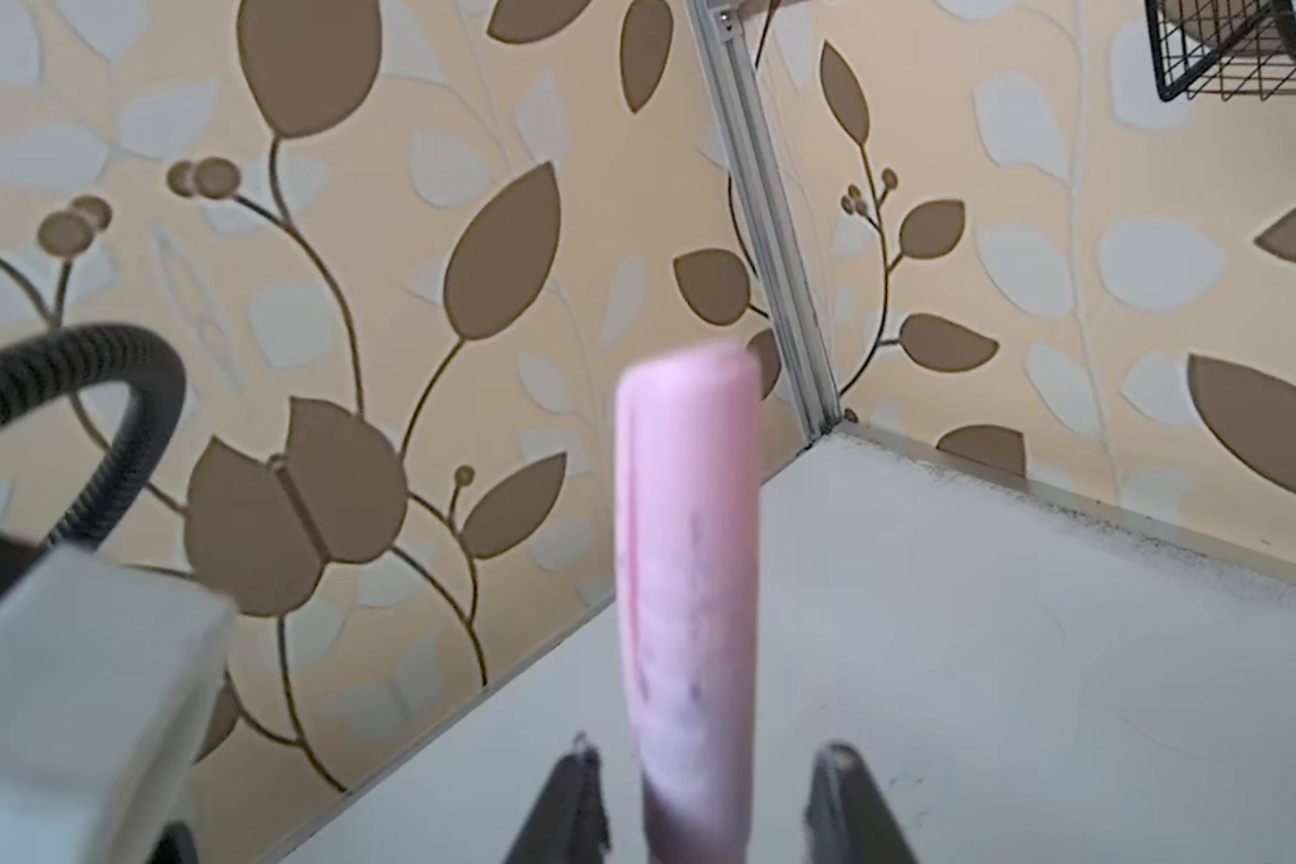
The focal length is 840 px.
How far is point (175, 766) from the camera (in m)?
0.092
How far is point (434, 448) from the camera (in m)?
0.687
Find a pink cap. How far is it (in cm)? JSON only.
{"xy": [688, 396], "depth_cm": 7.5}
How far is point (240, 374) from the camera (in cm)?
59.9
